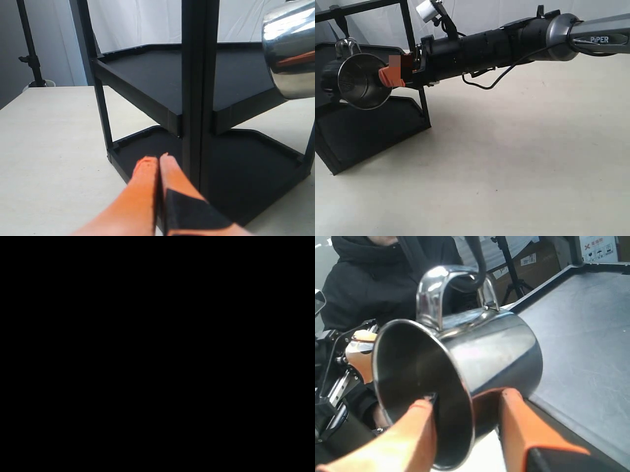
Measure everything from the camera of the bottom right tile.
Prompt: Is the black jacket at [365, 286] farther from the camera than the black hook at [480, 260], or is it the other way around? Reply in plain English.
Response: From the camera's viewpoint, the farther of the black jacket at [365, 286] and the black hook at [480, 260] is the black jacket.

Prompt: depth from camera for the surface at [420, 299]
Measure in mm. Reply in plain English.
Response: The distance between the lens and the surface at [420, 299] is 114 mm.

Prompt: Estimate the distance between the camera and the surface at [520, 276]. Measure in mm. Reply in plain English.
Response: Measured from the camera, the surface at [520, 276] is 1661 mm away.

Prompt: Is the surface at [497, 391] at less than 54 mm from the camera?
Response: no

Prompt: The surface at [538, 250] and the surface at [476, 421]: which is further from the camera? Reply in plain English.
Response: Of the surface at [538, 250] and the surface at [476, 421], the more remote from the camera is the surface at [538, 250].

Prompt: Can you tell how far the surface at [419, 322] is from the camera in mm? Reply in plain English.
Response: The depth of the surface at [419, 322] is 115 mm.

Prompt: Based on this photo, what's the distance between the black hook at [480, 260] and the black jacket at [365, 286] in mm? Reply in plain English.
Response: The distance from the black hook at [480, 260] to the black jacket at [365, 286] is 703 mm.

